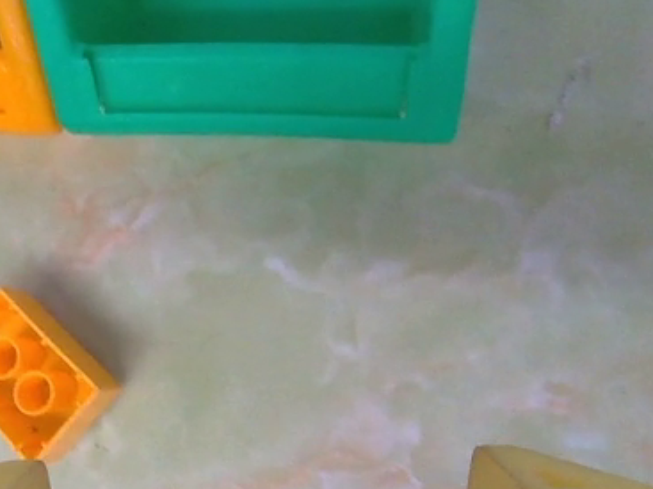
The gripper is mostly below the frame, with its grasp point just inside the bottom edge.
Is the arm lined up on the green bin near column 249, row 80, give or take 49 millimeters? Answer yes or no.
Yes
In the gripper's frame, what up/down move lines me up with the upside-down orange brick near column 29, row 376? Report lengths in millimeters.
down 63
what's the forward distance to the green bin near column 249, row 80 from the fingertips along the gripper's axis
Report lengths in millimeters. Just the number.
127
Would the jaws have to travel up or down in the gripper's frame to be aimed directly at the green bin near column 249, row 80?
up
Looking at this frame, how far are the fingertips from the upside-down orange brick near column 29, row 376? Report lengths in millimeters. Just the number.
139
